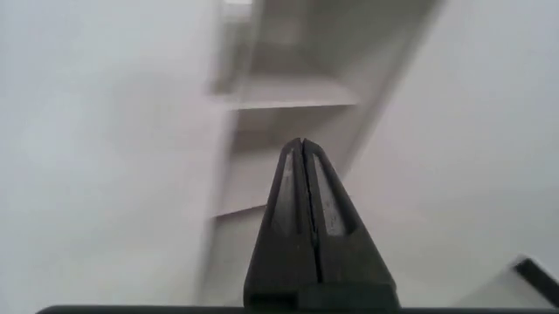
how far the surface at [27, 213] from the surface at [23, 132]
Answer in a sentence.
I'd say 5.5 centimetres.
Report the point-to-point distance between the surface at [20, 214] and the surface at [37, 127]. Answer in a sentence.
That's roughly 5.9 centimetres.
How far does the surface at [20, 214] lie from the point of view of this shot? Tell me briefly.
Maybe 16.7 centimetres.
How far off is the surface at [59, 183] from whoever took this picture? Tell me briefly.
About 16.5 centimetres from the camera.
